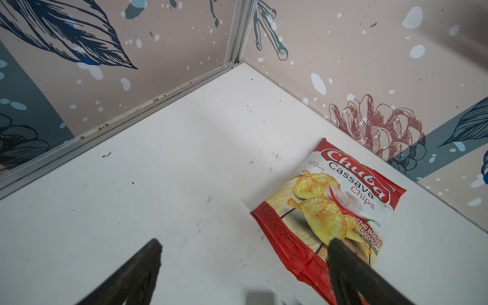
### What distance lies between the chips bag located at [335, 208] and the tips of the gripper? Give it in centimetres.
Estimated at 22.7 cm.

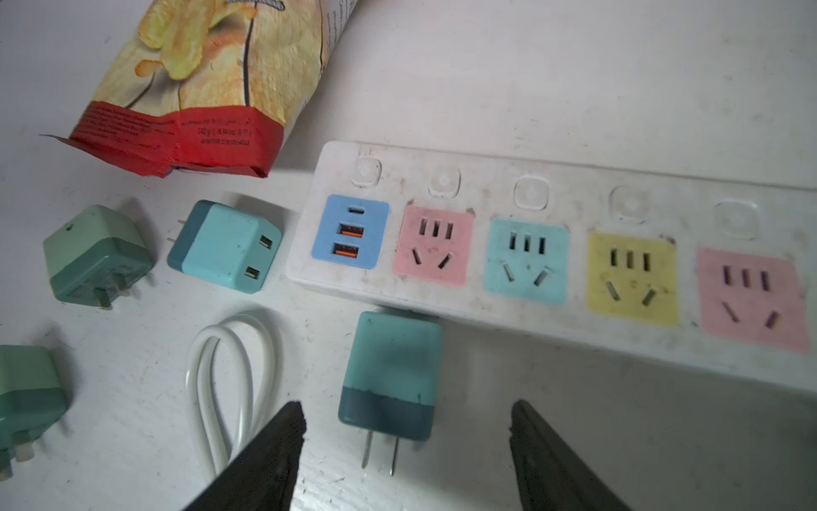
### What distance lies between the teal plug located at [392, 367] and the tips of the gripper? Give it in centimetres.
Estimated at 3.2 cm.

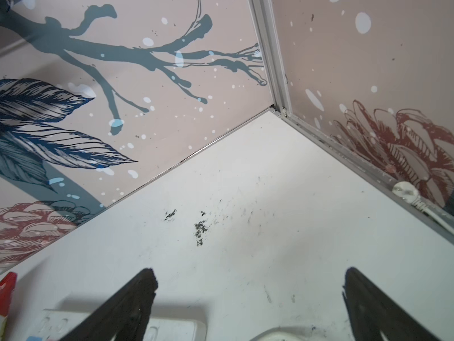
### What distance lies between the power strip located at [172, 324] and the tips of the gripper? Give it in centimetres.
Estimated at 21.2 cm.

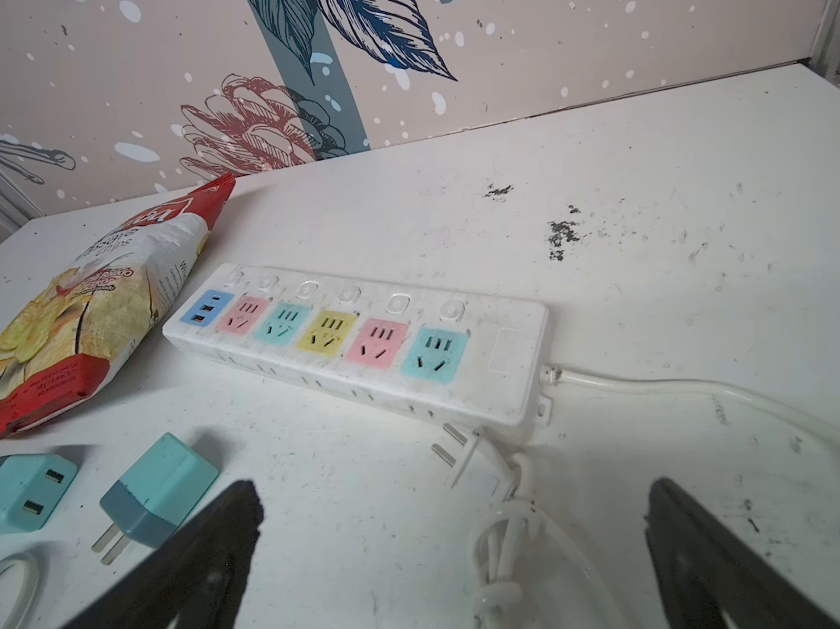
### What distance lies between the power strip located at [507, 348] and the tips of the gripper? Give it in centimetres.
Estimated at 13.9 cm.

